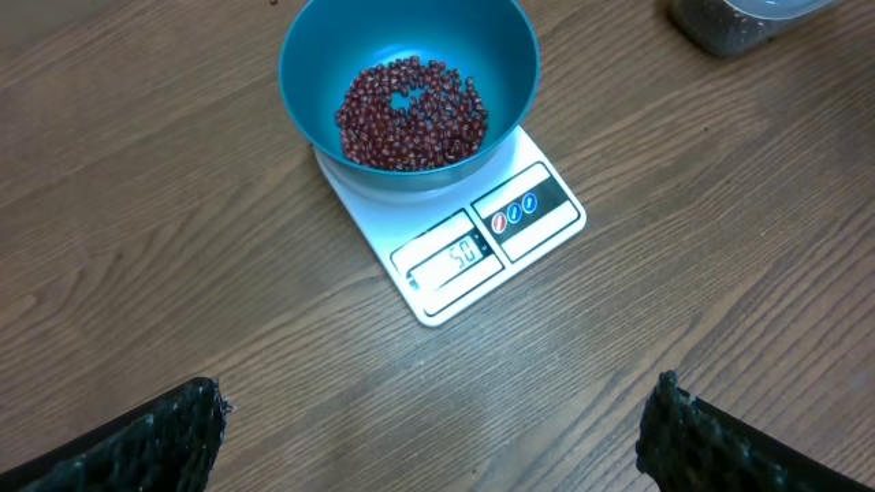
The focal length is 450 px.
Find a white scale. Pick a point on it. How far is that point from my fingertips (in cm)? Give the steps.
Where the fingertips would meet: at (434, 404), depth ≈ 9.5 cm
White scale: at (457, 237), depth ≈ 33.1 cm
Forward = object depth − fingertip depth = 33.1 − 9.5 = 23.6 cm
Right of the fingertips ≈ 1.4 cm
Down from the fingertips ≈ -4.1 cm
Straight-line distance = √(forward² + right² + down²) = √(23.6² + 1.4² + (-4.1)²) = 24.0 cm
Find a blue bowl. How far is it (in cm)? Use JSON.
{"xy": [350, 34], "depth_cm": 32.6}
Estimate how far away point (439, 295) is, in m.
0.321
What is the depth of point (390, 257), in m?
0.325
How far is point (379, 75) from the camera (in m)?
0.347
